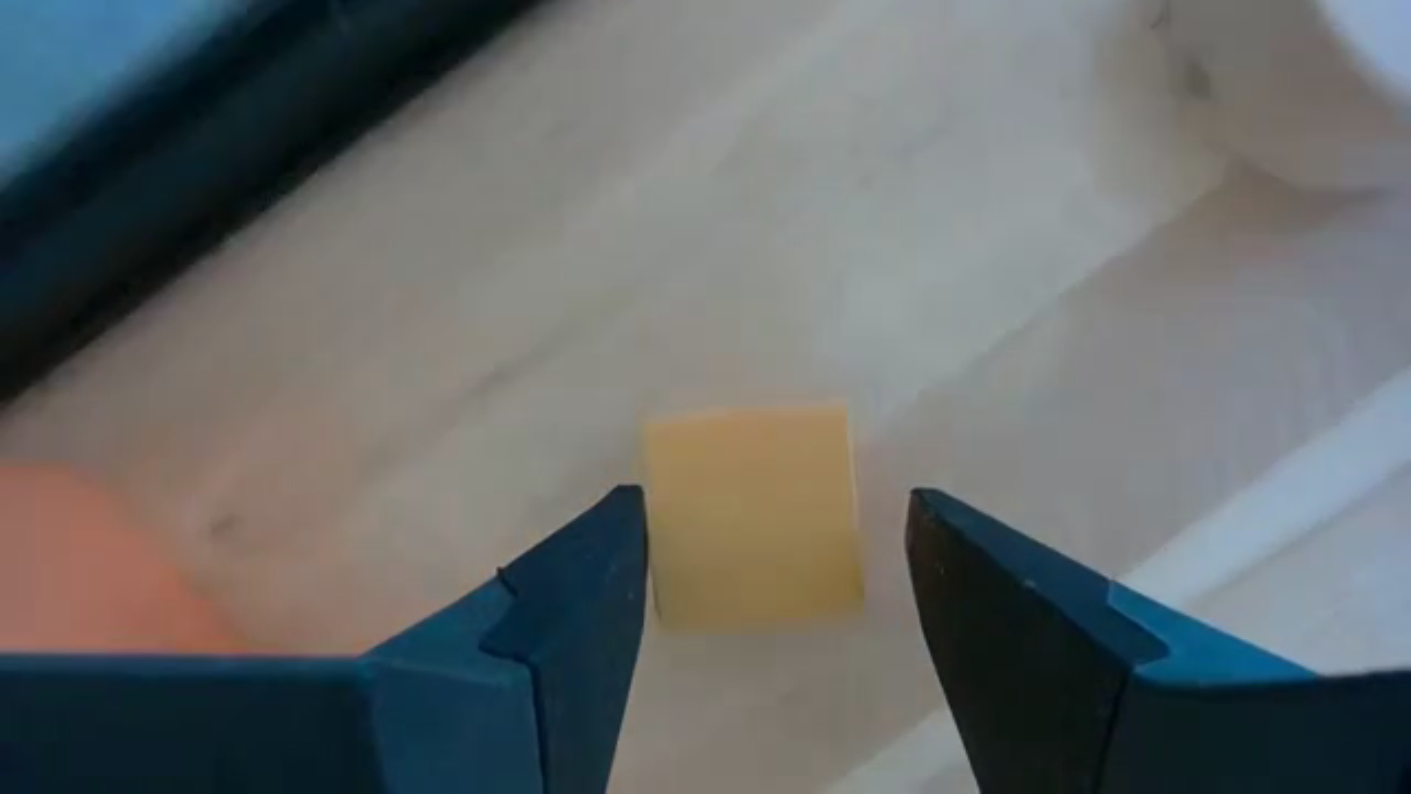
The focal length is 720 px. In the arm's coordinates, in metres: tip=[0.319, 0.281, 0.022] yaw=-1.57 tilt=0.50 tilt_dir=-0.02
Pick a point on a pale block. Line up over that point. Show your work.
Pale block: pixel (750, 512)
Spot straight below the gripper: (774, 528)
Error right in the image ≈ -0.004 m
Error up in the image ≈ 0.002 m
Image right, in the arm's axes = (cos(yaw), sin(yaw)) = (cos(-1.57), sin(-1.57)) = (0.001, -1.000)
Image up, in the arm's axes = (-sin(yaw), cos(yaw)) = (1.000, 0.001)
Move = error right · image right + error up · image up = -0.004 · (0.001, -1.000) + 0.002 · (1.000, 0.001) = (0.002, 0.004) m
Target = tip + move = (0.319, 0.281) + (0.002, 0.004) = (0.321, 0.285) m
Length of the move = √(0.002² + 0.004²) = 0.004 m
Lined up before the move (within 0.02 m)? 0.004 < 0.02, so yes
